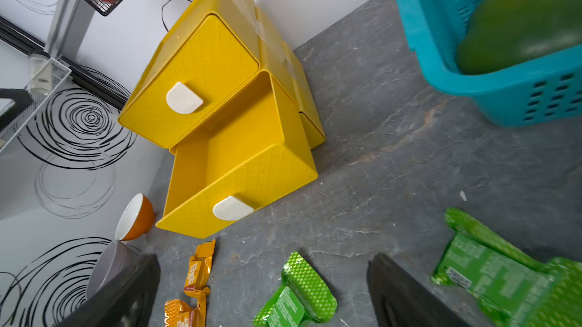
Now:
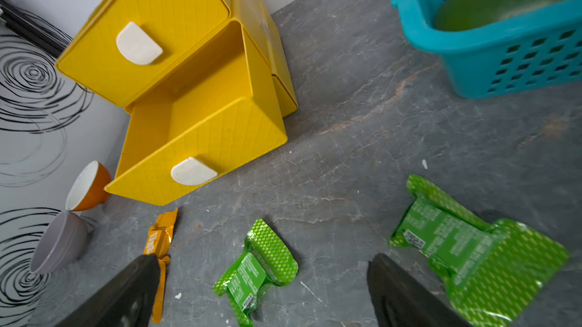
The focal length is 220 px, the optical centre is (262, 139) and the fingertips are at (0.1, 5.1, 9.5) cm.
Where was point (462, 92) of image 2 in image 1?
[496, 121]
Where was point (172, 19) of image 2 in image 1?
[211, 75]
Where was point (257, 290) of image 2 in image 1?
[297, 326]
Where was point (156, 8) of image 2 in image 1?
[198, 69]
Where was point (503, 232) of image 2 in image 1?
[561, 272]
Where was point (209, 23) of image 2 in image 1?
[241, 75]
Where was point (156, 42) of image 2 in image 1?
[197, 95]
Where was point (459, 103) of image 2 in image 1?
[495, 131]
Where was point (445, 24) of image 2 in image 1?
[467, 58]
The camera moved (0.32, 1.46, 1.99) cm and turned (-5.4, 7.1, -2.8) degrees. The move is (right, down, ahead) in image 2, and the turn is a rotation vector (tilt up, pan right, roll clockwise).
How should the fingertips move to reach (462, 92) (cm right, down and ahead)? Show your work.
Same point in image 1: (496, 121)
Lens distortion: small, but non-square pixels can throw off triangulation
Estimated depth ≈ 19.6 cm
Right of the camera ≈ 17.9 cm
Down from the camera ≈ -3.9 cm
From the fingertips = (right, down, depth) - fingertips = (17.9, -3.9, 19.6) - (0.1, 5.1, 9.5) = (17.8, -9.0, 10.1) cm
Between the fingers? no
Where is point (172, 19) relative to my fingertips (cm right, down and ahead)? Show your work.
Same point in image 1: (211, 75)
Lens distortion: small, but non-square pixels can throw off triangulation
Estimated depth ≈ 21.0 cm
Right of the camera ≈ -8.6 cm
Down from the camera ≈ -10.8 cm
From the fingertips = (right, down, depth) - fingertips = (-8.6, -10.8, 21.0) - (0.1, 5.1, 9.5) = (-8.7, -15.9, 11.5) cm
Between the fingers? no
